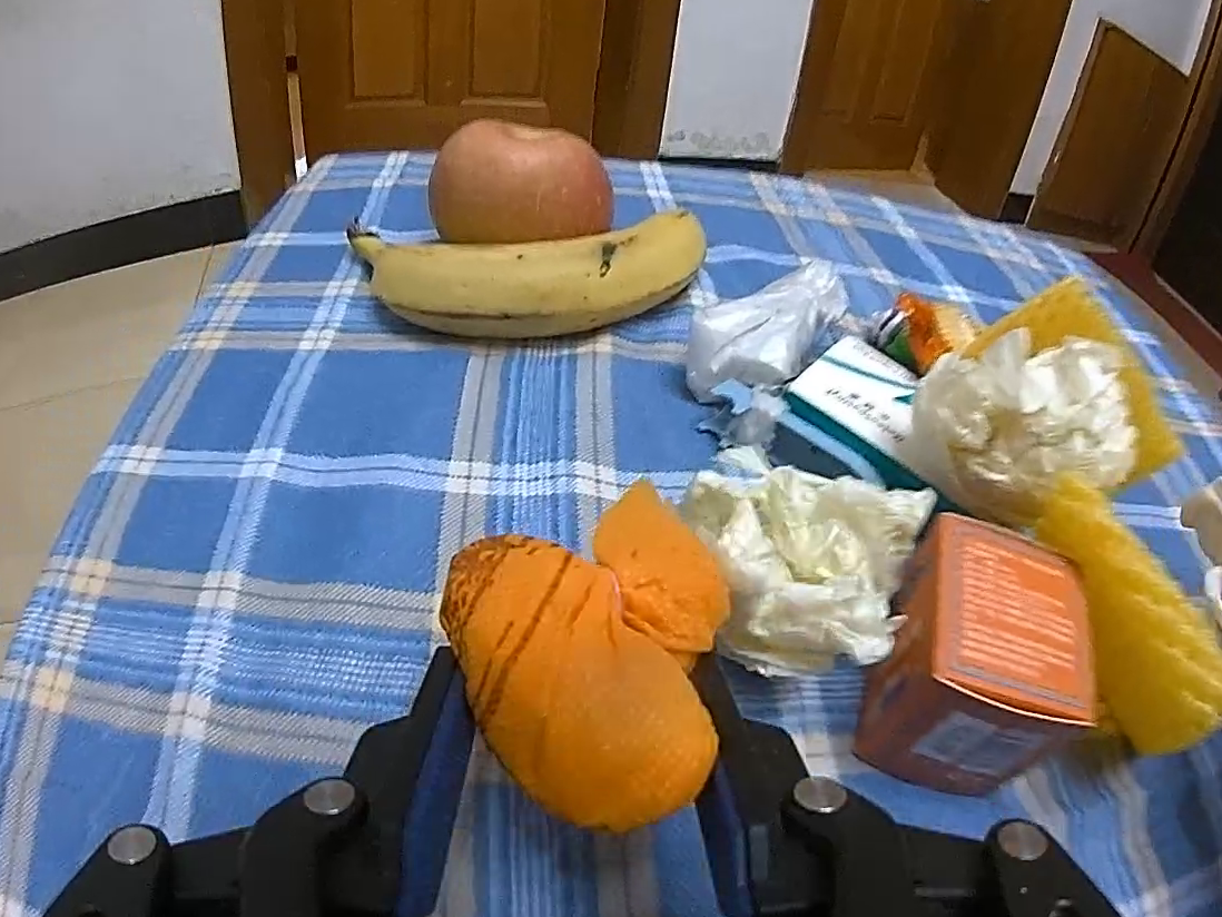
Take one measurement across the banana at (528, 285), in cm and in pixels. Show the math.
Actual size ≈ 3.4 cm
Edges: (526, 242), (531, 337)
Apparent size = √((531 − 526)² + (337 − 242)²) = 95 px
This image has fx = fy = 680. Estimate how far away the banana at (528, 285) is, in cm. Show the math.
Distance = focal length × actual size / apparent size = 680 × 3.4 / 95 = 24.3 cm
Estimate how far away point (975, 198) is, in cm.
197.0
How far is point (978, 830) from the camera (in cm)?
13.7
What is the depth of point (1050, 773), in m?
0.15
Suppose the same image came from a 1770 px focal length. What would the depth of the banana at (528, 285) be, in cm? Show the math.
Distance = focal length × actual size / apparent size = 1770 × 3.4 / 95 = 63.3 cm
